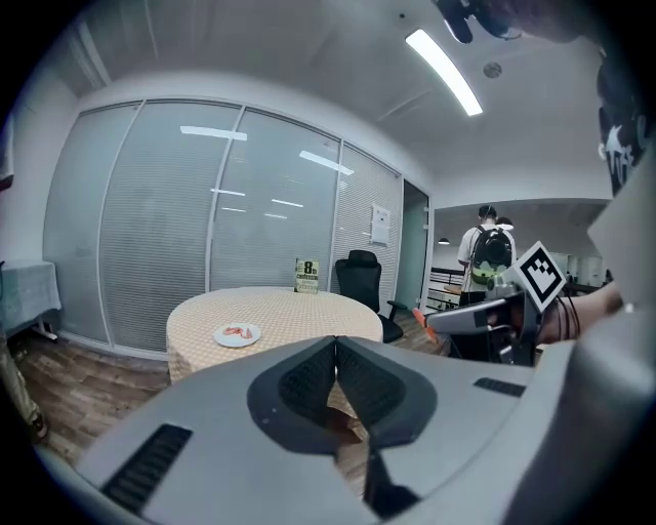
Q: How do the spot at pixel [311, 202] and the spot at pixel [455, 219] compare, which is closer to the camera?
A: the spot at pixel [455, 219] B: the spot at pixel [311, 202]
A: B
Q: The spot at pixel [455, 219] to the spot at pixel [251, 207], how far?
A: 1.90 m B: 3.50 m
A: B
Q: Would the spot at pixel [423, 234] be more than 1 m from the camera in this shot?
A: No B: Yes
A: B
